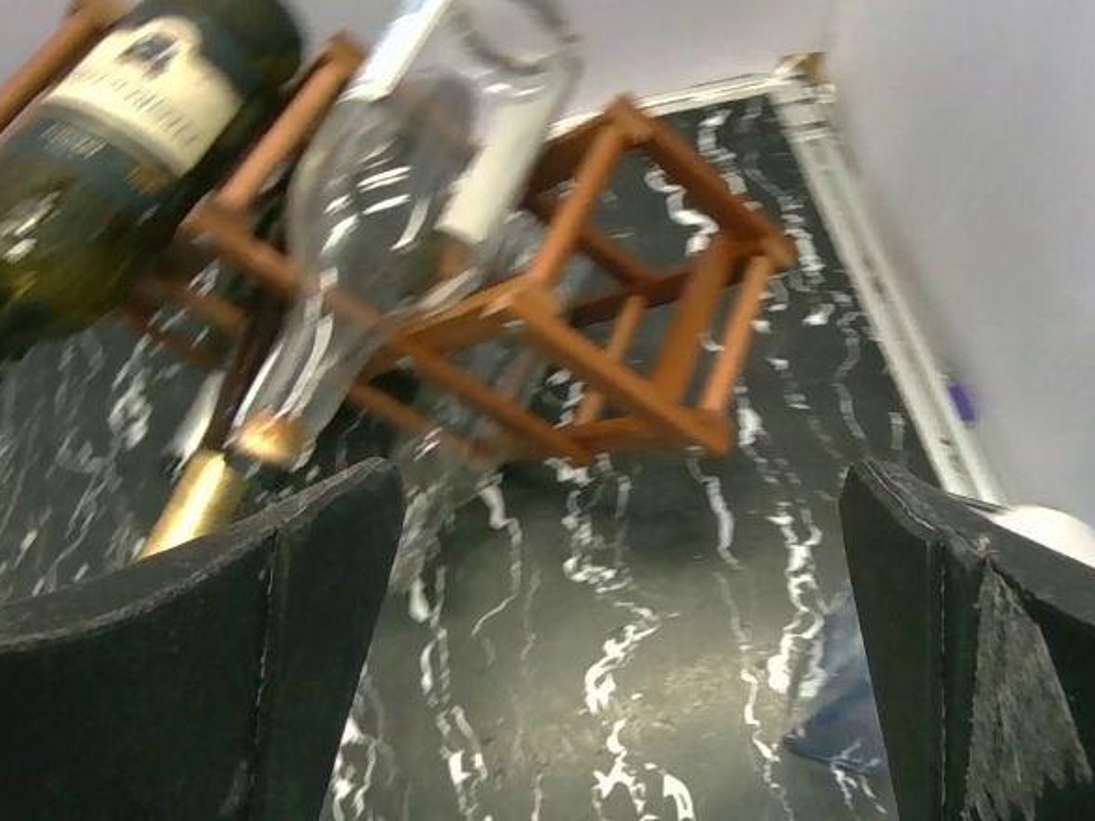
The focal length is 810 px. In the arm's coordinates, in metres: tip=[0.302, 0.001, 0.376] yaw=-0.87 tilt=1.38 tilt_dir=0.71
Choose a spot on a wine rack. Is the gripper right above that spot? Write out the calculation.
Wine rack: pixel (638, 415)
Where the gripper would land: (681, 718)
Gap right in the picture ≈ -0.011 m
Gap up in the picture ≈ 0.106 m
Picture right, in the arm's axes = (cos(yaw), sin(yaw)) = (cos(-0.87), sin(-0.87)) = (0.645, -0.764)
Picture up, in the arm's axes = (-sin(yaw), cos(yaw)) = (0.764, 0.645)
Move = gap right × picture right + gap up × picture up = -0.011 × (0.645, -0.764) + 0.106 × (0.764, 0.645) = (0.074, 0.077) m
Target = tip + move = (0.302, 0.001) + (0.074, 0.077) = (0.376, 0.078) m
Distance to move = √(0.074² + 0.077²) = 0.107 m
Lined up (within 0.02 m)? 0.107 ≥ 0.02, so no
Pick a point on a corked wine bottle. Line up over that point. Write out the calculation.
Corked wine bottle: pixel (62, 219)
Where the gripper would land: (681, 718)
Gap right in the picture ≈ -0.259 m
Gap up in the picture ≈ 0.178 m
Picture right, in the arm's axes = (cos(yaw), sin(yaw)) = (cos(-0.87), sin(-0.87)) = (0.645, -0.764)
Picture up, in the arm's axes = (-sin(yaw), cos(yaw)) = (0.764, 0.645)
Move = gap right × picture right + gap up × picture up = -0.259 × (0.645, -0.764) + 0.178 × (0.764, 0.645) = (-0.031, 0.313) m
Target = tip + move = (0.302, 0.001) + (-0.031, 0.313) = (0.271, 0.314) m
Distance to move = √((-0.031)² + 0.313²) = 0.315 m
Lined up already (within 0.02 m)? 0.315 ≥ 0.02, so no
